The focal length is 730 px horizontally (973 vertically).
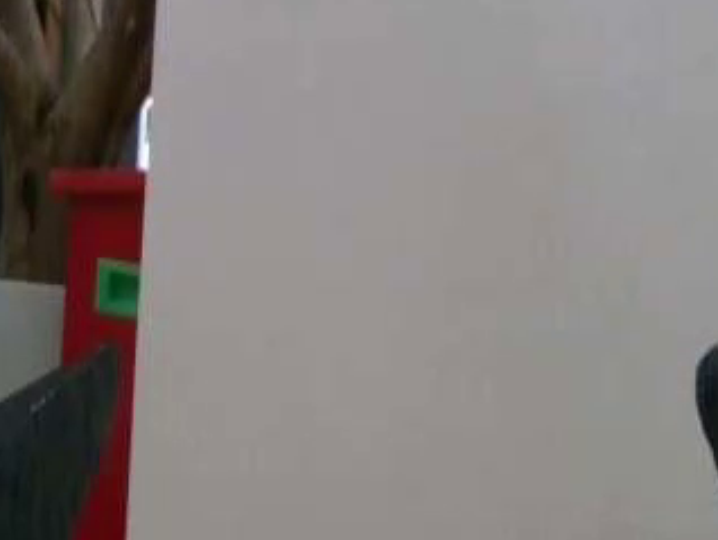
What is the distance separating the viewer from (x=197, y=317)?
532 millimetres

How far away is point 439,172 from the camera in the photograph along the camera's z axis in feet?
1.61

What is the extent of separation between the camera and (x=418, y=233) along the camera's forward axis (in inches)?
19.37

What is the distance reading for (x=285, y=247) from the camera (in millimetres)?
516

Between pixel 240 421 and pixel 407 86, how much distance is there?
0.689 ft

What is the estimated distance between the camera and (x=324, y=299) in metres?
0.51

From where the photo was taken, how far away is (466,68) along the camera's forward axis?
0.49m

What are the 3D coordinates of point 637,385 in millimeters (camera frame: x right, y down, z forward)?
(174, 54, 452)

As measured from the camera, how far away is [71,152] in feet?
3.13

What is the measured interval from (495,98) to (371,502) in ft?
0.71

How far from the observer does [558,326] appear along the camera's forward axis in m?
0.47

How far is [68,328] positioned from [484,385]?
0.45 m

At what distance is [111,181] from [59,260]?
28.7cm

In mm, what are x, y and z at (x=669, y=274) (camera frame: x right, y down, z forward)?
(190, 3, 449)

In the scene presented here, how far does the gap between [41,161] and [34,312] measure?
0.23 meters

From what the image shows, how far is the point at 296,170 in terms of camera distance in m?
0.52

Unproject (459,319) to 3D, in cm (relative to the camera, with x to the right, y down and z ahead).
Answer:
(6.7, 2.6, 48.2)

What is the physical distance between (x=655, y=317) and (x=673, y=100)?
99 mm
